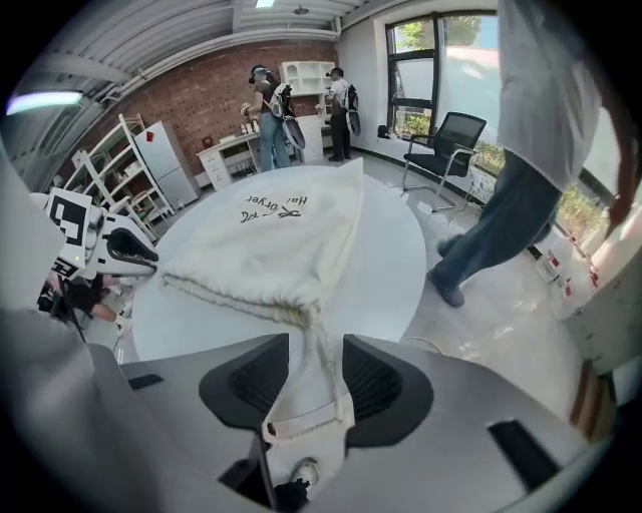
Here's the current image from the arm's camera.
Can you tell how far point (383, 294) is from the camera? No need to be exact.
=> 13 cm
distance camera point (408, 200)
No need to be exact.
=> 134 cm
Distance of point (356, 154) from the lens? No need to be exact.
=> 250 cm
